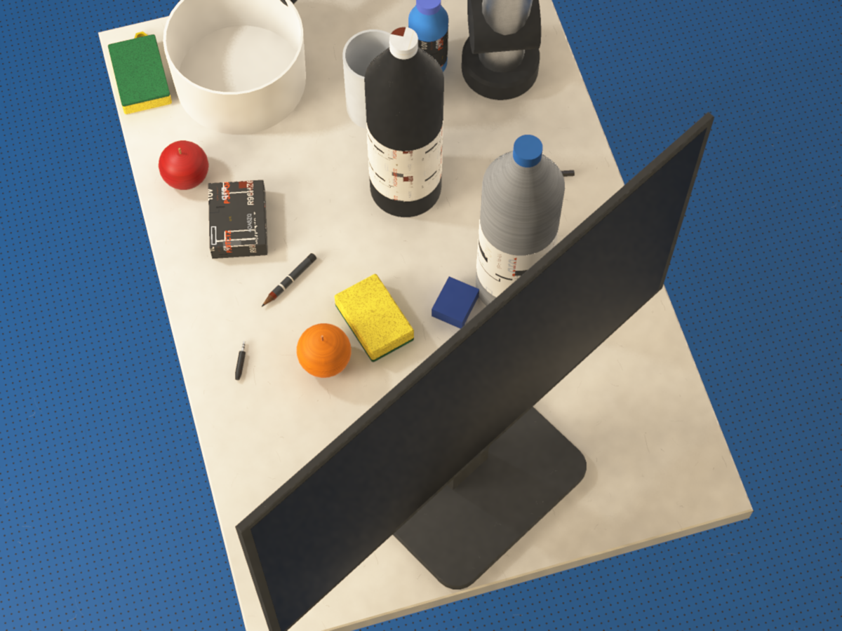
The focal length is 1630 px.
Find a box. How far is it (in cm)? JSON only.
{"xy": [237, 219], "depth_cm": 194.9}
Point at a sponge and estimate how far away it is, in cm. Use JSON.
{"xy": [139, 73], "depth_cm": 204.2}
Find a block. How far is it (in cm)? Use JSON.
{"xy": [455, 302], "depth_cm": 191.1}
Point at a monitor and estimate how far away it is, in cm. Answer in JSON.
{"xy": [473, 412], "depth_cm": 161.6}
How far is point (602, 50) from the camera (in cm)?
292.9
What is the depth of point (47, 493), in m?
2.569
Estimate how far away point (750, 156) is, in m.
2.835
